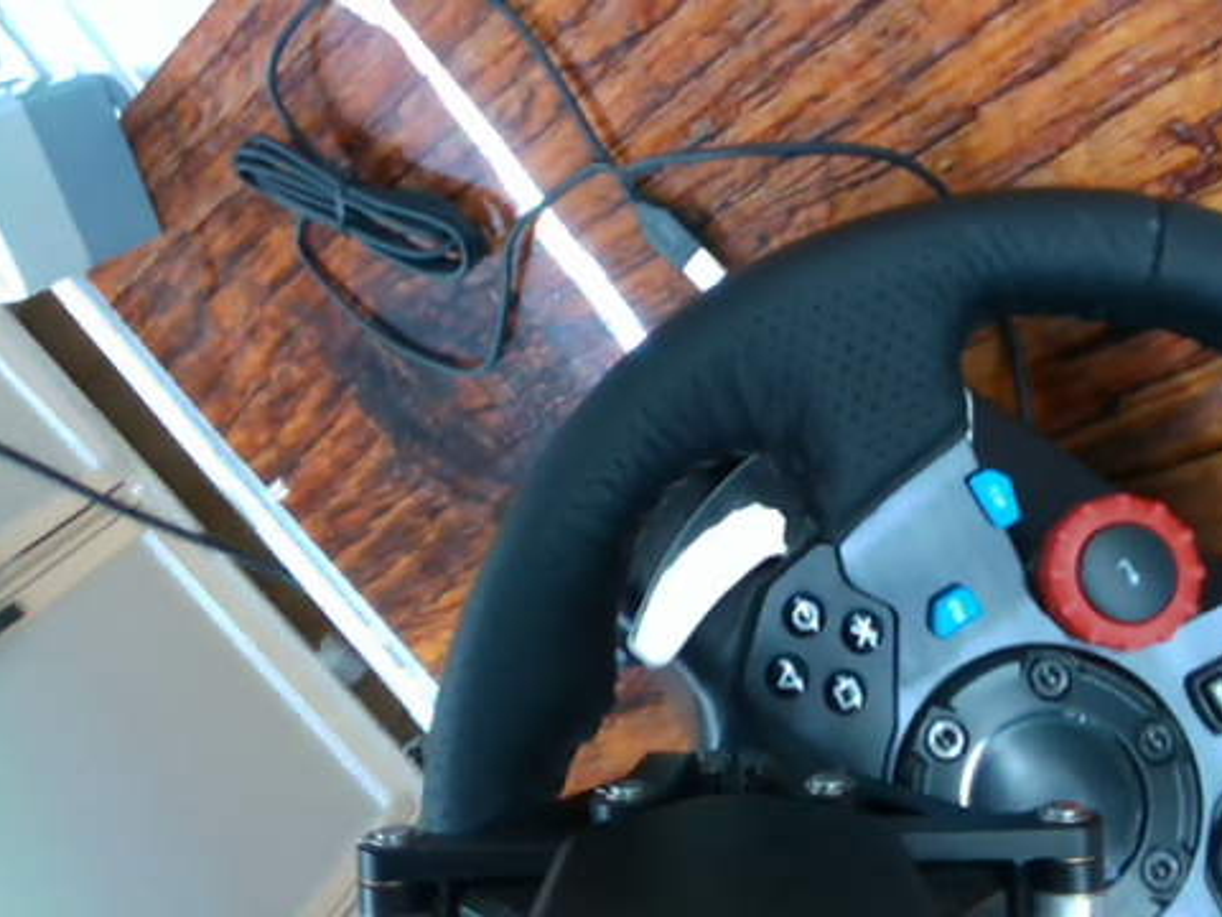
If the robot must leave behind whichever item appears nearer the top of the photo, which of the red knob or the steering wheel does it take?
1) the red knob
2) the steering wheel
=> 1
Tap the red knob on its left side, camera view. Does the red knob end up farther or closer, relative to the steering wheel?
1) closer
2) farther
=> 2
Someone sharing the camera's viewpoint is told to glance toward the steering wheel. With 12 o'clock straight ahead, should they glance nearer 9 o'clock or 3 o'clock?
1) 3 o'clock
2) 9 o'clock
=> 1
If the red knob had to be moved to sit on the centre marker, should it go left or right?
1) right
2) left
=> 2
